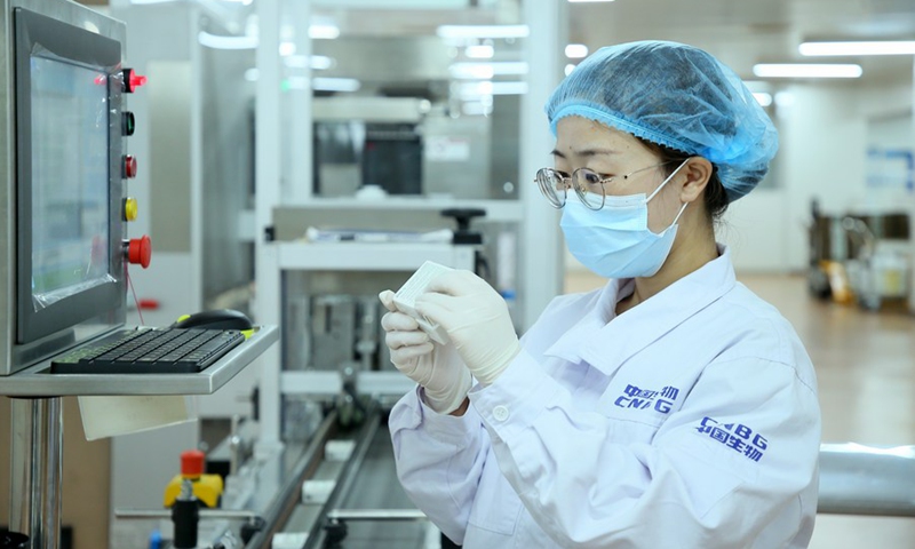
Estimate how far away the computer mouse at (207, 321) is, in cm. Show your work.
Edges: (172, 324), (252, 328)
Real size ≈ 10.9 cm
Size in pixels = √((252 - 172)² + (328 - 324)²) = 80 px
Focal length ≈ 980 px
Distance from the camera = focal length × real size / size in pixels = 980 × 10.9 / 80 = 133.5 cm
